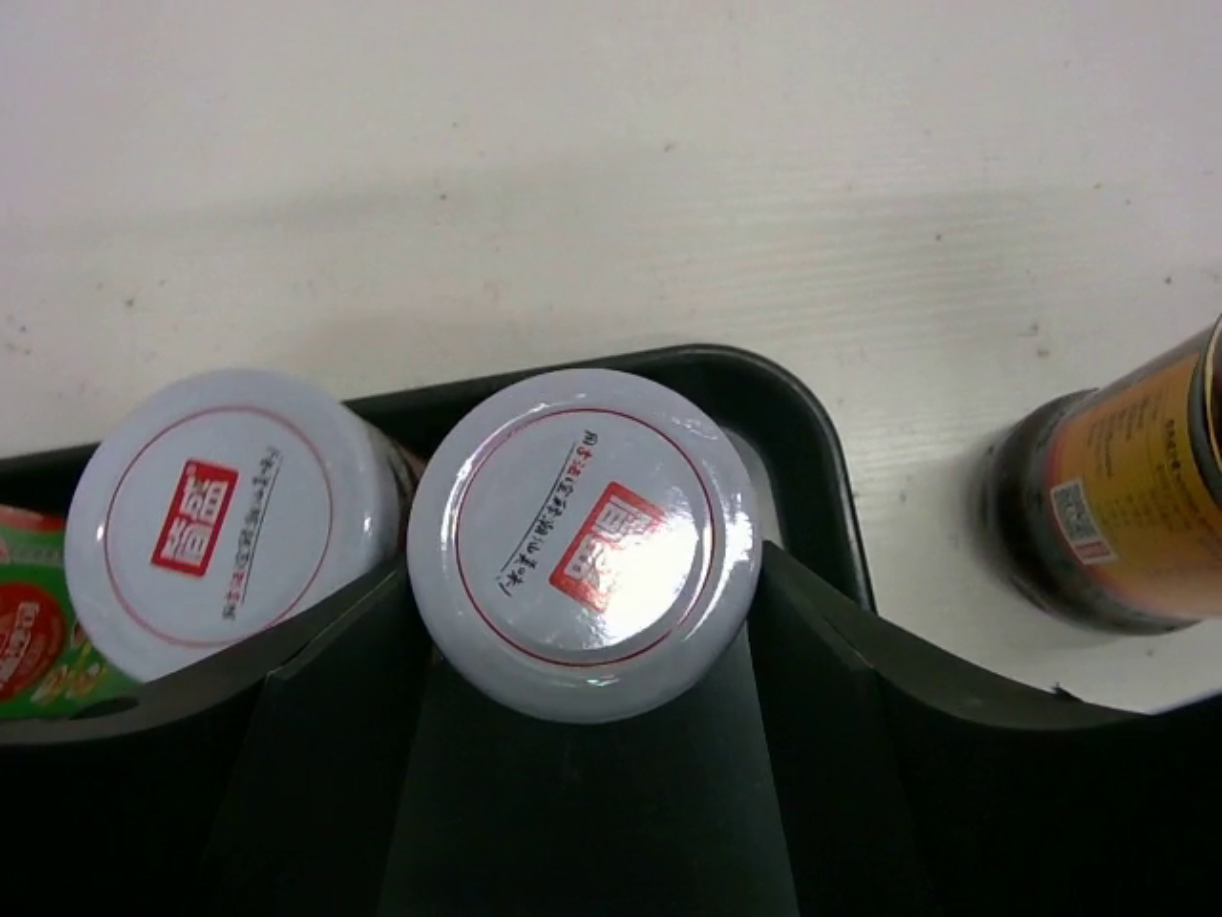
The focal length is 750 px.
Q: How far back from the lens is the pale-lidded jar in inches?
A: The camera is 5.0 inches from the pale-lidded jar.
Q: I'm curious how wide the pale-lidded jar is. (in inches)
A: Close to 2.3 inches.
